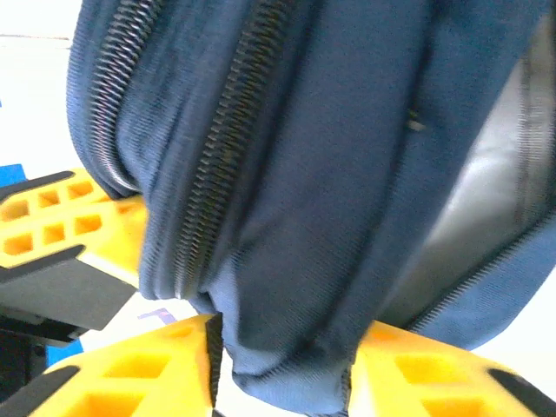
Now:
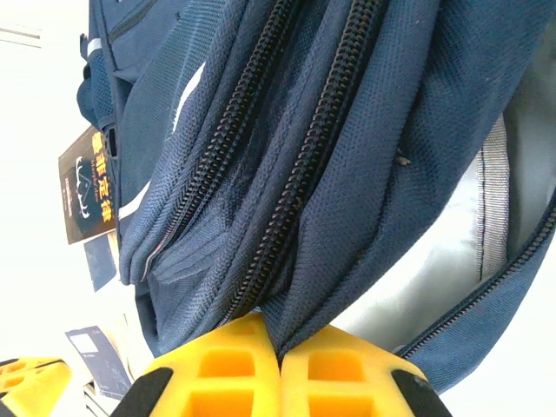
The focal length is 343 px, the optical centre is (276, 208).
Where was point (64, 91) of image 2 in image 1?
hidden
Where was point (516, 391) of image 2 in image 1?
out of view
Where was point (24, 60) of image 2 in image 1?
[58, 64]
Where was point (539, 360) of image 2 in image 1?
out of view
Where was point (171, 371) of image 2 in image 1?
on the gripper
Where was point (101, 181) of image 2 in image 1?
hidden
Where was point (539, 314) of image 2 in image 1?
out of view
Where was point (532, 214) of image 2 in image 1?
out of view
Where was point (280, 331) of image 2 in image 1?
on the gripper
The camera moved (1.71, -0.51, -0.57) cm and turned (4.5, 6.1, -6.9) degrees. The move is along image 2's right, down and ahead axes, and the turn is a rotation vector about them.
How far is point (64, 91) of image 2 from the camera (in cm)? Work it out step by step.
In image 1: hidden, so can't triangulate
Estimated depth ≈ 57.9 cm
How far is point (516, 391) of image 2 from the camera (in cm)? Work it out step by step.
In image 1: out of view, so can't triangulate
Estimated depth ≈ 15.3 cm
